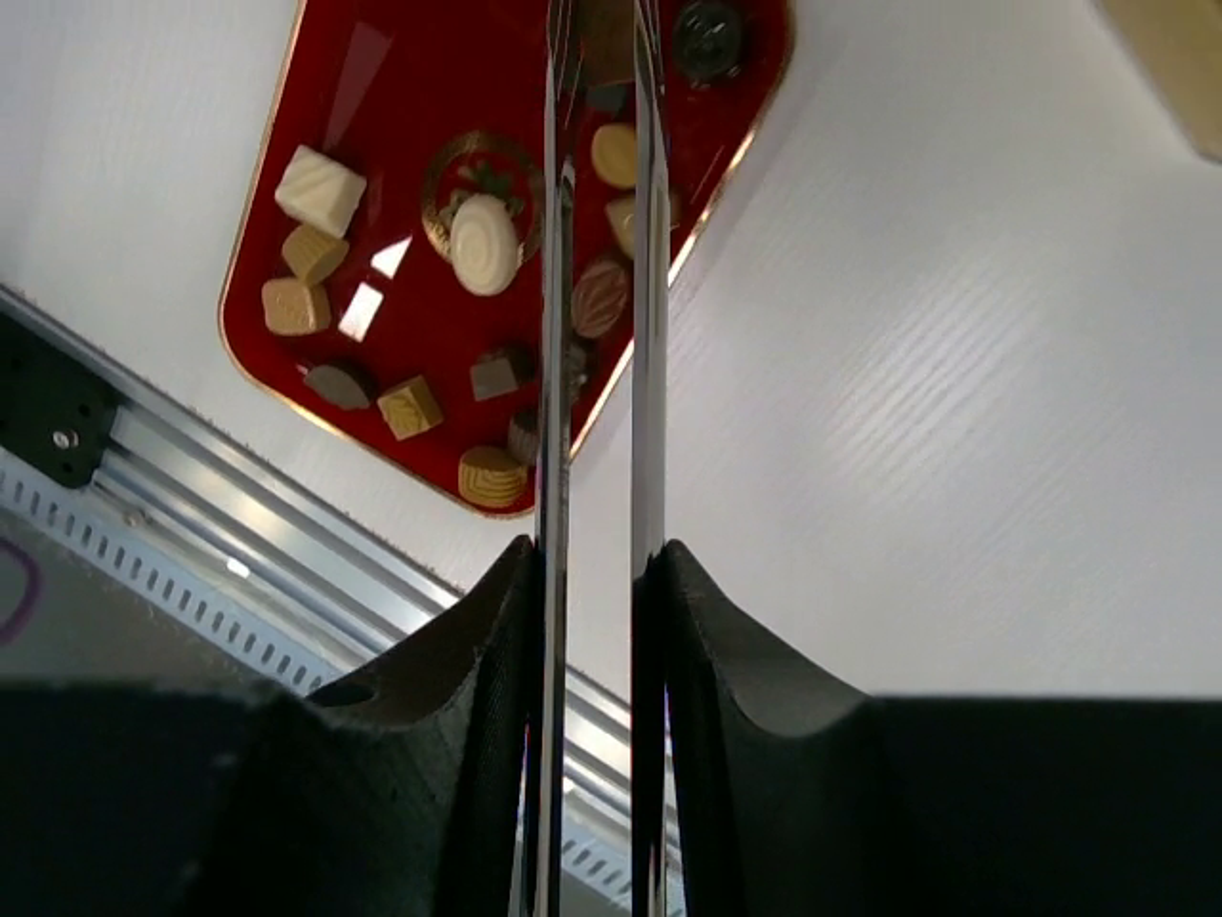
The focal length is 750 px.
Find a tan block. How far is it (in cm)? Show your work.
Location: (409, 409)
Endpoints: (386, 422), (433, 398)
Size in pixels = sqrt((433 - 386)^2 + (422 - 398)^2) = 53 px
Real size ≈ 2.3 cm
Depth = focal length * real size / size in pixels = 750 * 2.3 / 53 = 32.5 cm
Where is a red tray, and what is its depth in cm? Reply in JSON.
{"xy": [409, 94], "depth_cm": 28.8}
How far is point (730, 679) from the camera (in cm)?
7.7
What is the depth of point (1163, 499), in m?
0.29
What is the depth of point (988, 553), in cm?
31.6
